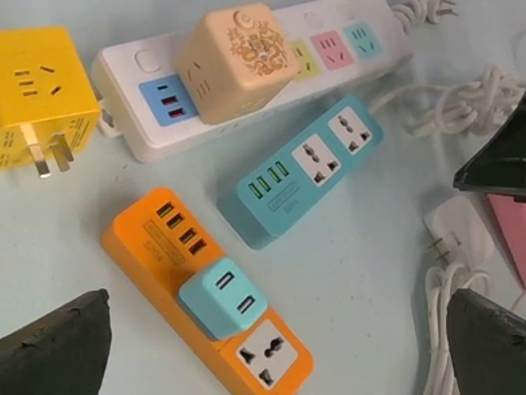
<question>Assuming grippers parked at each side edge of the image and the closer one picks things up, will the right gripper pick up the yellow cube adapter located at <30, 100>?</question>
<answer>No.</answer>
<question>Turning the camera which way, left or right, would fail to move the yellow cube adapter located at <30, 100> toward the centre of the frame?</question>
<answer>Right.</answer>
